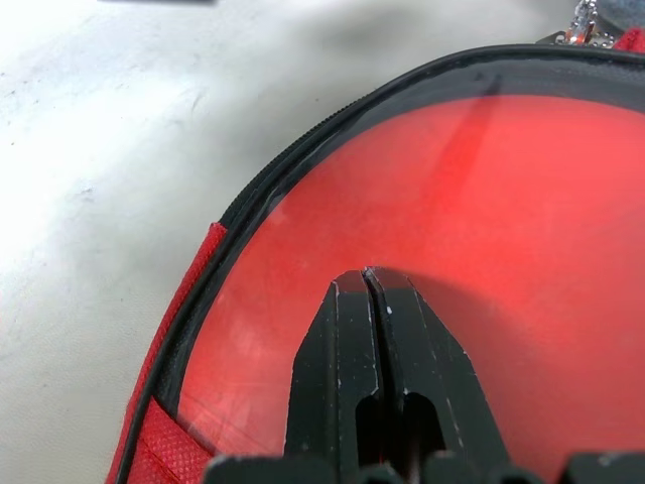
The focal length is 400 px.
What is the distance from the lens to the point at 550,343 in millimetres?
94

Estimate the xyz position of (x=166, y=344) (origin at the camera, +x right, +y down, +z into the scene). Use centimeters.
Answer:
(-4.0, 2.7, 10.2)

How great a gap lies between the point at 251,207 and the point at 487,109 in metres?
0.078

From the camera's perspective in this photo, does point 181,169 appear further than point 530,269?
Yes

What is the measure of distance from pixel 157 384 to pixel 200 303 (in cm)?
2.3

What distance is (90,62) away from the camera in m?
0.191

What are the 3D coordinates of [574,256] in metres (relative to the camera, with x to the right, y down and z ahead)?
(0.066, 0.004, 0.101)

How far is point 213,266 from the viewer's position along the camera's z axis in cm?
11.1

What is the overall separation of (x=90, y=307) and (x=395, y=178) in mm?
108

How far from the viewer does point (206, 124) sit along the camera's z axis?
16.5 centimetres

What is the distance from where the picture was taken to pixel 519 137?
0.382 feet

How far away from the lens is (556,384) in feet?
0.294

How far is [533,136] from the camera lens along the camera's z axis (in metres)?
0.116

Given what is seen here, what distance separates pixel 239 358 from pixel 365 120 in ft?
0.266

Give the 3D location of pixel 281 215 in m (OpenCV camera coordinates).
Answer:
(-0.011, -0.008, 0.117)

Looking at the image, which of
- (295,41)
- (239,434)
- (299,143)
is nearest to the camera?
(239,434)

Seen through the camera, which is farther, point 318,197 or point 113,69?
point 113,69

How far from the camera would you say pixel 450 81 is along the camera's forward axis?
0.125 m

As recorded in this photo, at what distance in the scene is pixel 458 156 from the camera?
11.8cm

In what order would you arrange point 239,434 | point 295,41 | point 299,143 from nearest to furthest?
1. point 239,434
2. point 299,143
3. point 295,41

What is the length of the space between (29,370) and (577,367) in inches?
6.08

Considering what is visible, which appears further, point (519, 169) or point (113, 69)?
point (113, 69)
